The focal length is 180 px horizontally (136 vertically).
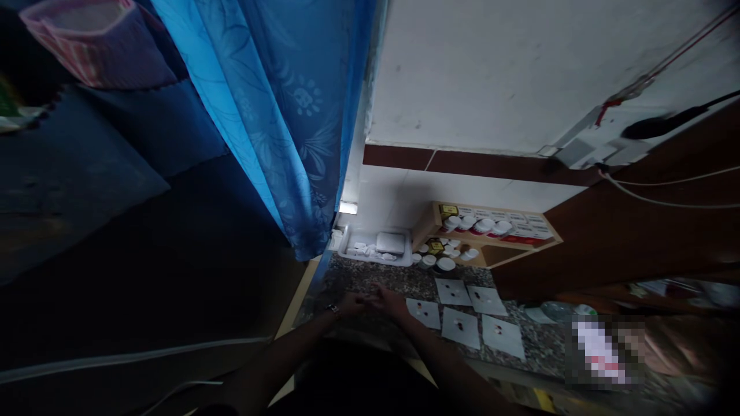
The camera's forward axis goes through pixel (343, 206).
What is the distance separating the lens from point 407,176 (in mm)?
503

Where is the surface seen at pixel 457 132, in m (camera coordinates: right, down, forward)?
(0.236, -0.205, 0.380)

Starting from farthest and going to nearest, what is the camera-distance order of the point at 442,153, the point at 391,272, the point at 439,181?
the point at 391,272 → the point at 439,181 → the point at 442,153

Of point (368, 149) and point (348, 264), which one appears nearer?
point (368, 149)

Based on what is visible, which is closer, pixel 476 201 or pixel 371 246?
pixel 476 201

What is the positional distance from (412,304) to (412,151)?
61.5 centimetres

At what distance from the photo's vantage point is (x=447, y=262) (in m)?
0.609

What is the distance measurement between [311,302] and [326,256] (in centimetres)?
20.4

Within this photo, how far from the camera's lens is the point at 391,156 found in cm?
45.5

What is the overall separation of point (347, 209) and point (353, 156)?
285mm

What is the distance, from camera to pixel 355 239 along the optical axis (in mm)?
781

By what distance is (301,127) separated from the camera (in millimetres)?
296

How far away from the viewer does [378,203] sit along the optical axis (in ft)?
2.103

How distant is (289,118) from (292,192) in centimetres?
29.2

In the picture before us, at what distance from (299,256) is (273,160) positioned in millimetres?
661

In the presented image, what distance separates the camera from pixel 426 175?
48.5 centimetres

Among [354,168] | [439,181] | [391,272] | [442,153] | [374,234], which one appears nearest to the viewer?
[442,153]

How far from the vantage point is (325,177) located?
0.412 meters

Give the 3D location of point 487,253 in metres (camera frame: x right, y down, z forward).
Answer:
(0.577, 0.251, 0.739)

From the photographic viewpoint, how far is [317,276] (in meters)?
0.664

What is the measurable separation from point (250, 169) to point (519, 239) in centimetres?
79.0

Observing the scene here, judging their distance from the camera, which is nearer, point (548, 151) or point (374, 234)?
point (548, 151)

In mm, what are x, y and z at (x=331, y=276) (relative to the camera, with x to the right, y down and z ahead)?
(-47, 336, 665)
